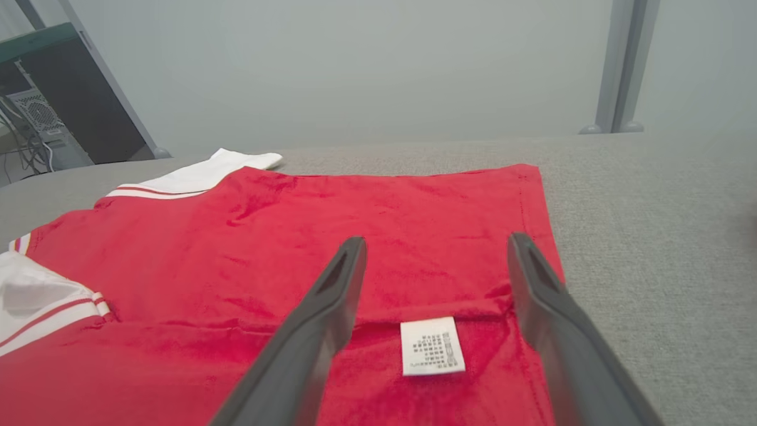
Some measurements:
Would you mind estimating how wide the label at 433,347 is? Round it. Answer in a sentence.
The real width of the label at 433,347 is roughly 3 cm.
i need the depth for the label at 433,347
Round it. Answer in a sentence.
Relative to the camera, the label at 433,347 sits at a depth of 16 cm.
